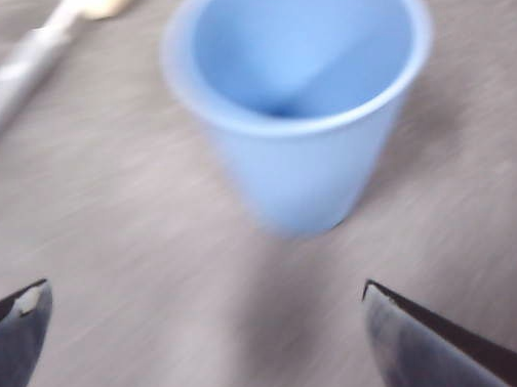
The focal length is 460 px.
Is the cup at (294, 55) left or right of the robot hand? right
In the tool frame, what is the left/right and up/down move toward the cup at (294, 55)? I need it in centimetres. 3.5 right / 6.0 up
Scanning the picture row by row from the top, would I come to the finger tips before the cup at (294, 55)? no
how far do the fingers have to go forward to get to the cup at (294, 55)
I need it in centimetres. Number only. 8.0
